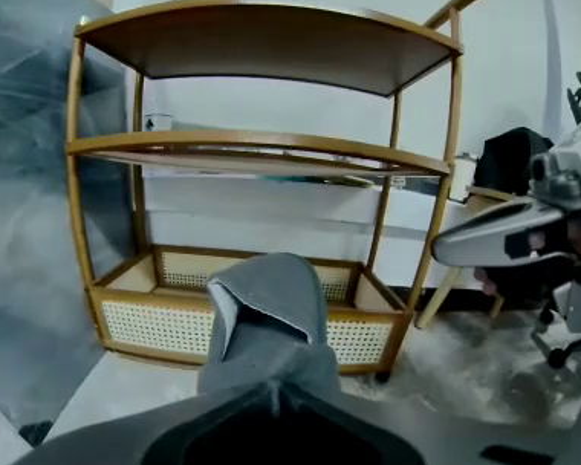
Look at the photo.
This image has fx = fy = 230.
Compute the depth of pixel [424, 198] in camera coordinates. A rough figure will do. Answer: I'd say 652 mm.
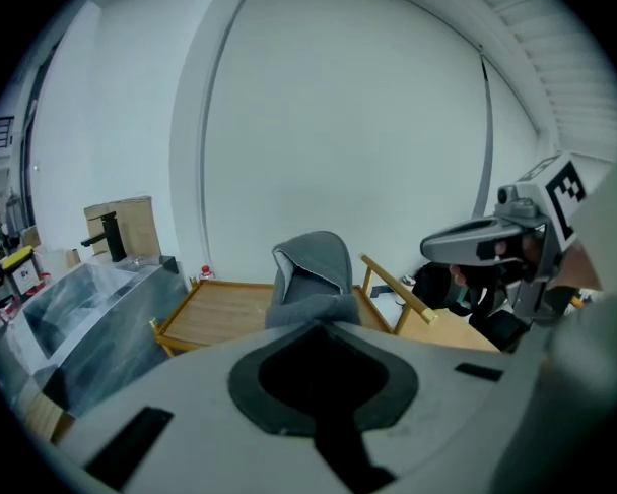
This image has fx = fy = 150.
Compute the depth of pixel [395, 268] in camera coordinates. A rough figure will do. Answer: I'd say 833 mm.
